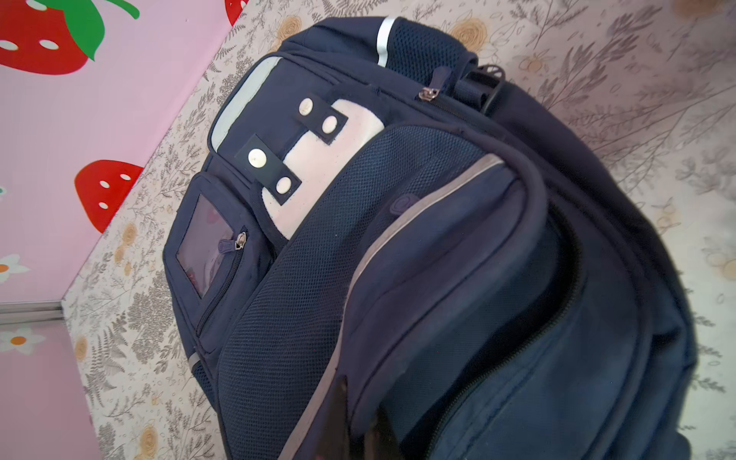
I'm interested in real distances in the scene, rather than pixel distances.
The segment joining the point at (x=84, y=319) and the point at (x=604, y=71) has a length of 31.1 in.
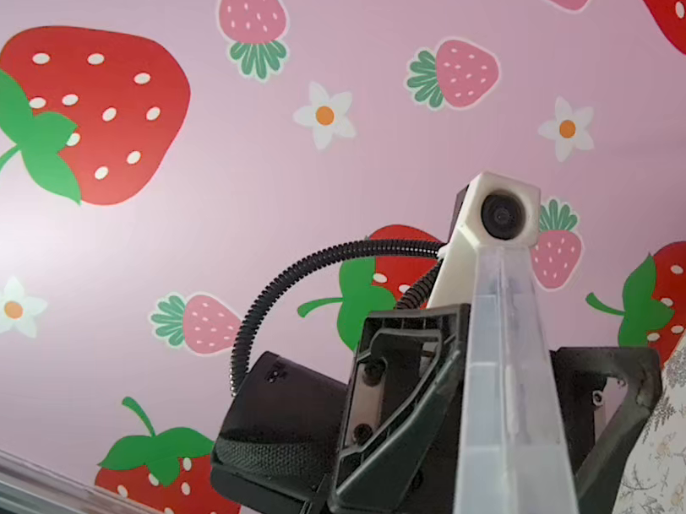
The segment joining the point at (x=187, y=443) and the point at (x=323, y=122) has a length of 15.0 in.
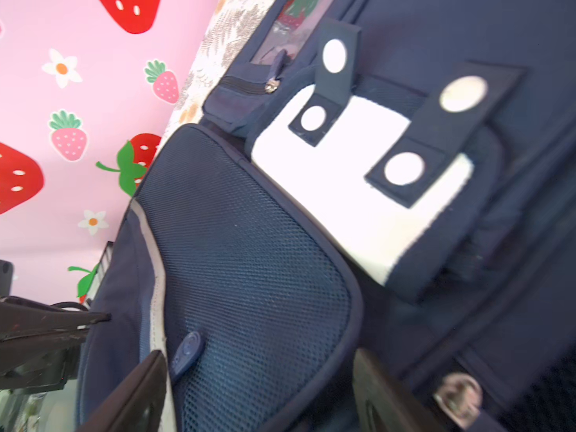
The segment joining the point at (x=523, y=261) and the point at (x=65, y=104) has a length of 27.8 in.
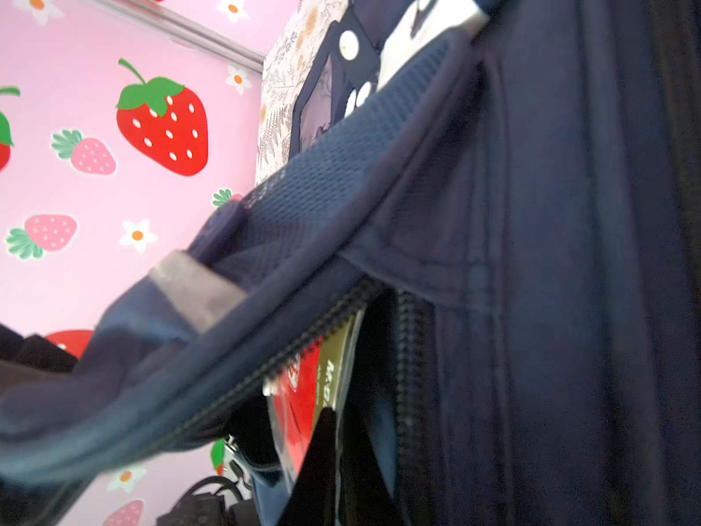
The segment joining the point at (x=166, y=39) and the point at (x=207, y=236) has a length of 28.9 in.
